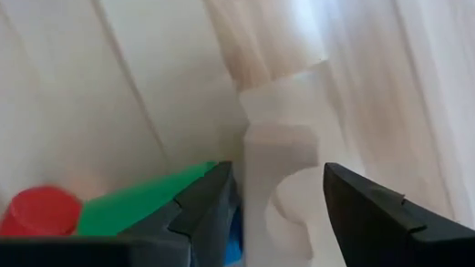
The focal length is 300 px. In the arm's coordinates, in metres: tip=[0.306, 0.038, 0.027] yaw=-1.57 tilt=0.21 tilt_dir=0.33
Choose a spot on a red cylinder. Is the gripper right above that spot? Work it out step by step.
Red cylinder: pixel (41, 210)
Going straight down, the gripper lands at: (280, 168)
Offset right in the picture ≈ -0.108 m
Offset up in the picture ≈ -0.024 m
Picture right, in the arm's axes = (cos(yaw), sin(yaw)) = (cos(-1.57), sin(-1.57)) = (0.001, -1.000)
Picture up, in the arm's axes = (-sin(yaw), cos(yaw)) = (1.000, 0.001)
Move = offset right · picture right + offset up · picture up = -0.108 · (0.001, -1.000) + (-0.024) · (1.000, 0.001) = (-0.024, 0.108) m
New position = tip + move = (0.306, 0.038) + (-0.024, 0.108) = (0.282, 0.146) m
Distance to move = √((-0.024)² + 0.108²) = 0.111 m
Lined up (within 0.02 m)? 0.111 ≥ 0.02, so no
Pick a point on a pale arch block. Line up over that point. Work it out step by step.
Pale arch block: pixel (283, 187)
Going straight down, the gripper lands at: (280, 168)
Offset right in the picture ≈ 0.002 m
Offset up in the picture ≈ -0.008 m
Picture right, in the arm's axes = (cos(yaw), sin(yaw)) = (cos(-1.57), sin(-1.57)) = (0.001, -1.000)
Picture up, in the arm's axes = (-sin(yaw), cos(yaw)) = (1.000, 0.001)
Move = offset right · picture right + offset up · picture up = 0.002 · (0.001, -1.000) + (-0.008) · (1.000, 0.001) = (-0.008, -0.002) m
New position = tip + move = (0.306, 0.038) + (-0.008, -0.002) = (0.298, 0.036) m
Distance to move = √((-0.008)² + (-0.002)²) = 0.008 m
Lined up before moving (within 0.02 m)? 0.008 < 0.02, so yes
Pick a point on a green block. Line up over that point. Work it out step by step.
Green block: pixel (143, 201)
Going straight down, the gripper lands at: (280, 168)
Offset right in the picture ≈ -0.058 m
Offset up in the picture ≈ -0.016 m
Picture right, in the arm's axes = (cos(yaw), sin(yaw)) = (cos(-1.57), sin(-1.57)) = (0.001, -1.000)
Picture up, in the arm's axes = (-sin(yaw), cos(yaw)) = (1.000, 0.001)
Move = offset right · picture right + offset up · picture up = -0.058 · (0.001, -1.000) + (-0.016) · (1.000, 0.001) = (-0.016, 0.058) m
New position = tip + move = (0.306, 0.038) + (-0.016, 0.058) = (0.290, 0.096) m
Distance to move = √((-0.016)² + 0.058²) = 0.060 m
Lined up before moving (within 0.02 m)? 0.060 ≥ 0.02, so no
